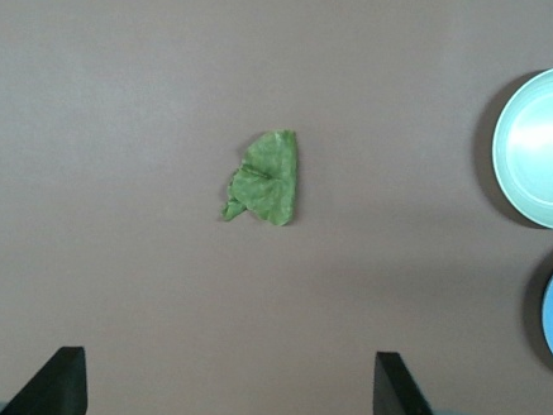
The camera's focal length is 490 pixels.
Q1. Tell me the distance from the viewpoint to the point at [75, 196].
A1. roughly 23.7 inches

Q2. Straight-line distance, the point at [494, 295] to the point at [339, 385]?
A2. roughly 8.9 inches

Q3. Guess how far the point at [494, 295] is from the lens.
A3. roughly 24.8 inches

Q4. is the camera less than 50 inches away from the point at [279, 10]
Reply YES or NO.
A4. YES

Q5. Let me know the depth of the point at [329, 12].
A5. roughly 23.2 inches

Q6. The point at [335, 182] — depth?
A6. roughly 24.0 inches

